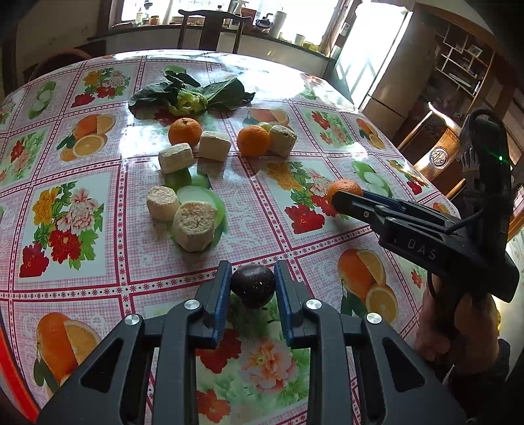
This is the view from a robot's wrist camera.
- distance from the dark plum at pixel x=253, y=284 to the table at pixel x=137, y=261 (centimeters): 8
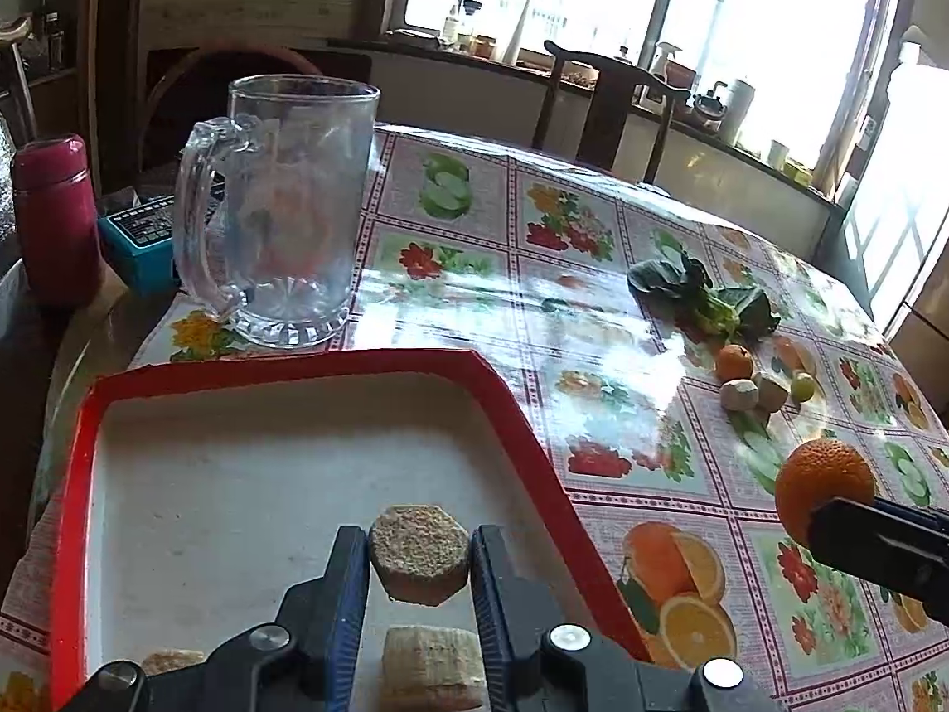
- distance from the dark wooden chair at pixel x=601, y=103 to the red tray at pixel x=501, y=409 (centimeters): 142
